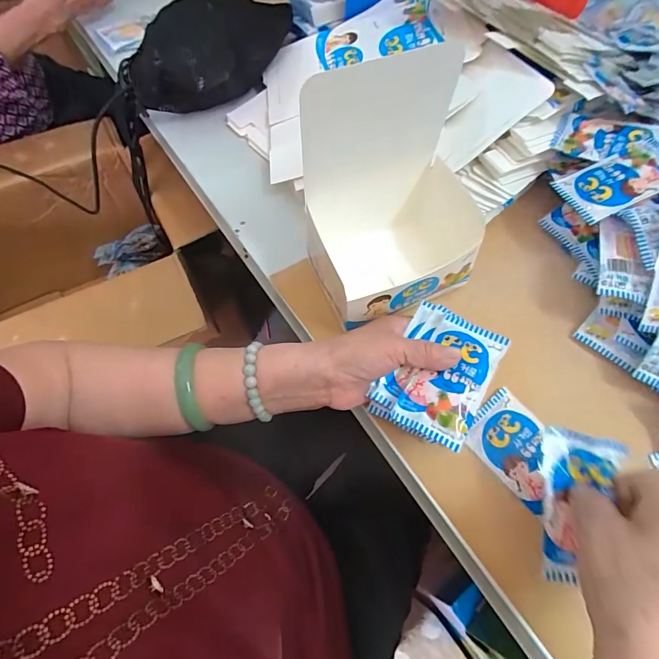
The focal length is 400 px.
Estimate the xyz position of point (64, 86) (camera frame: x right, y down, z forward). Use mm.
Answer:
(-589, -540, 889)

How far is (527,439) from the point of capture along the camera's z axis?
1.156ft

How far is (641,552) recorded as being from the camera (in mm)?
212

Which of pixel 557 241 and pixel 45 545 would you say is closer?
pixel 45 545

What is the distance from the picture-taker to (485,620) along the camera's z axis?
511 millimetres

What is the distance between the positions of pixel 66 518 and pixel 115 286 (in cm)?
39.5

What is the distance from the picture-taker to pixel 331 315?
405mm

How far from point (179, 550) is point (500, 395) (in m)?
0.29

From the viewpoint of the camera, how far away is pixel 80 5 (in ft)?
2.04

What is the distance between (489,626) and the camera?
50.4 centimetres

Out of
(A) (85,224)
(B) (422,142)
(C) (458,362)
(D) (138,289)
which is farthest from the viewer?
(A) (85,224)

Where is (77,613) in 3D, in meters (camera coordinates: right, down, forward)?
(-0.123, 0.139, 0.195)

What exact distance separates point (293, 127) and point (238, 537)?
1.520 feet

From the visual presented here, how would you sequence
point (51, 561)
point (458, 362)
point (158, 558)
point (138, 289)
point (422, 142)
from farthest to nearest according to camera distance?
point (138, 289), point (422, 142), point (458, 362), point (158, 558), point (51, 561)

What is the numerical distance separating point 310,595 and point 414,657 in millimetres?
382

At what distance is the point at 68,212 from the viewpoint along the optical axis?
717 millimetres

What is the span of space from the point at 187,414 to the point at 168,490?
0.07 meters

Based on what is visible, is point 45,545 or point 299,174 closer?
point 45,545

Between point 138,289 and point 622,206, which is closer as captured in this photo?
point 622,206

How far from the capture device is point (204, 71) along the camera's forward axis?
49.0cm

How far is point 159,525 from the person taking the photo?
0.847ft

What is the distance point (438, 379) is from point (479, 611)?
1.285 ft

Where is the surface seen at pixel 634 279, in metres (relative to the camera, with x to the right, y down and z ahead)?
(0.277, -0.046, 0.364)
